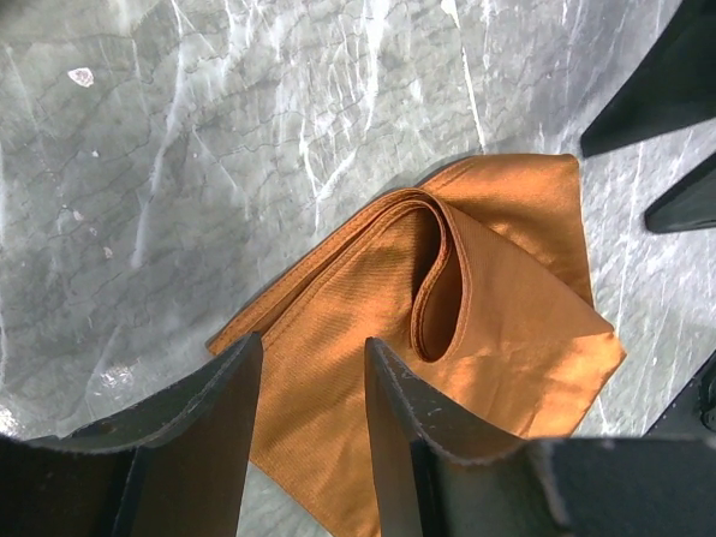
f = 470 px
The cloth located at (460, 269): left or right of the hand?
Right.
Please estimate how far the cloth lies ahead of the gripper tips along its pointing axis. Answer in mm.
Approximately 74 mm.
